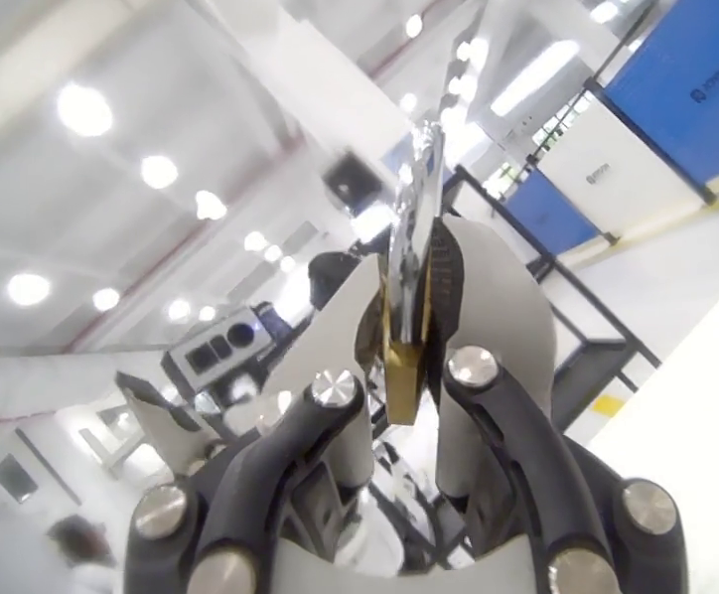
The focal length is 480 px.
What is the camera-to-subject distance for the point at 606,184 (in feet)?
11.231

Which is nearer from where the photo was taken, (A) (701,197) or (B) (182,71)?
(A) (701,197)

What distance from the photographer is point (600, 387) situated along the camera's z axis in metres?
1.203

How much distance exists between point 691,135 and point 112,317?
5174 millimetres

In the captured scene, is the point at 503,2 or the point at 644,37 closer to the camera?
the point at 644,37

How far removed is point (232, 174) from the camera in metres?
4.609

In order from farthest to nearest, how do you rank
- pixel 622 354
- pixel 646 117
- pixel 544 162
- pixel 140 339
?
pixel 140 339 → pixel 544 162 → pixel 646 117 → pixel 622 354

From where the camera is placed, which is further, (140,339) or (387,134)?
(140,339)

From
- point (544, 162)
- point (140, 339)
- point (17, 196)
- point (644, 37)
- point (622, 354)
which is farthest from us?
point (140, 339)

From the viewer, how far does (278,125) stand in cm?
444.4

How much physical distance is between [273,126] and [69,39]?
7.286ft

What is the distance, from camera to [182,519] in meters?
0.079

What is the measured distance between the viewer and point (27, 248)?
368.1 centimetres

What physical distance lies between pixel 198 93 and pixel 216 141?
58.8cm

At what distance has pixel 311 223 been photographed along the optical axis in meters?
5.622

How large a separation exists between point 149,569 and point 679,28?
2.887m

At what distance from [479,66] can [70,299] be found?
4694mm

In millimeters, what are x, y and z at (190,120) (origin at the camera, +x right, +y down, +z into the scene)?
(-1308, -1359, 3740)

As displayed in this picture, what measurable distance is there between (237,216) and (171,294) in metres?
1.124

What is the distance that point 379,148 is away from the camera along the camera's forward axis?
2653 millimetres

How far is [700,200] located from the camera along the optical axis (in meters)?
2.807

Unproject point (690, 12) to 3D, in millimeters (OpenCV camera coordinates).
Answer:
(1552, -1343, 1948)

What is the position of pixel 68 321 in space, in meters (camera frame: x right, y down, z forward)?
(-2.684, 0.216, 4.698)
